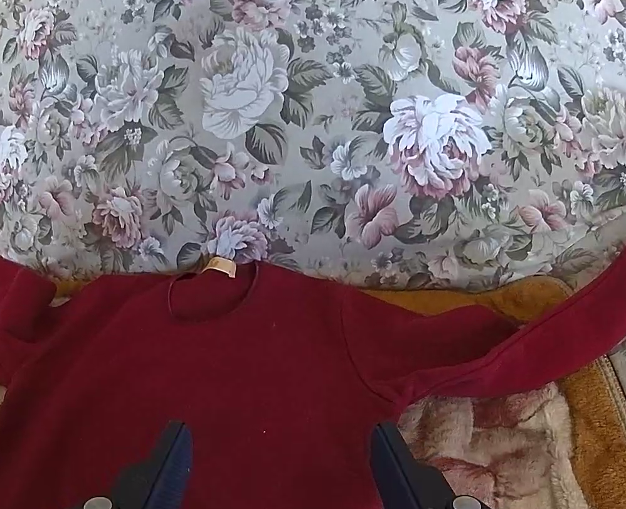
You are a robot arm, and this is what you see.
the rose-patterned blanket at pixel 510,452 camera depth (cm) = 24
farther from lens, point 357,388 or the grey floral bedspread at pixel 271,95 = grey floral bedspread at pixel 271,95
distance camera to point 560,285 (cm) = 37
point 79,346 depth (from camera) (cm) = 32
extra camera distance point 401,277 compared to point 441,391 (cm) = 16
point 441,391 to point 357,388 straight line (cm) = 7
point 353,486 vs point 398,348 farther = point 398,348
